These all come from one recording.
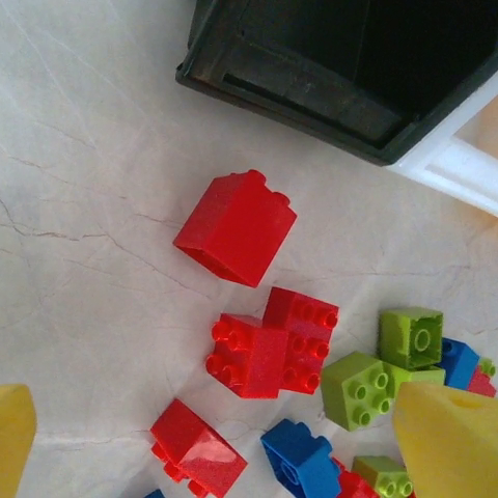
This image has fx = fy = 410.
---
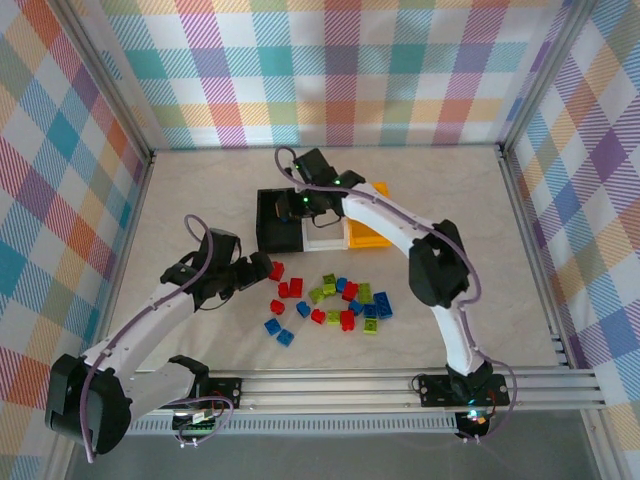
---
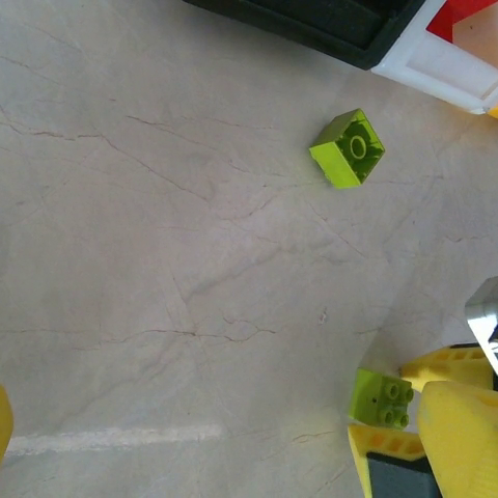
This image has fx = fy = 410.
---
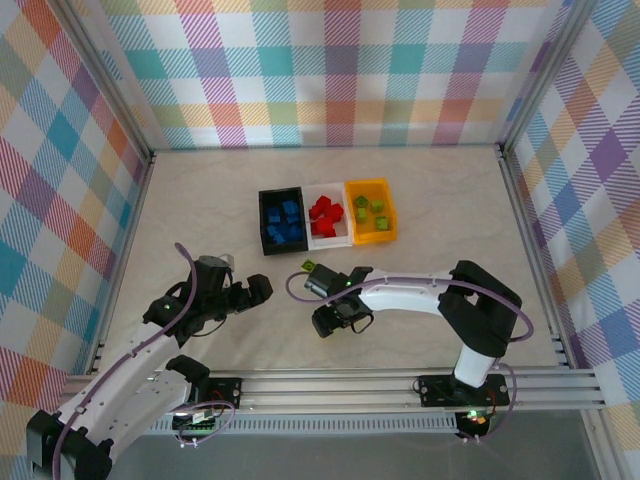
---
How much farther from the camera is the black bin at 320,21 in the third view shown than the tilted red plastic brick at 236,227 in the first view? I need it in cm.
3.1 cm

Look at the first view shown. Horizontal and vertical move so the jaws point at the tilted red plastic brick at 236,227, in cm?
right 1.0 cm and up 0.7 cm

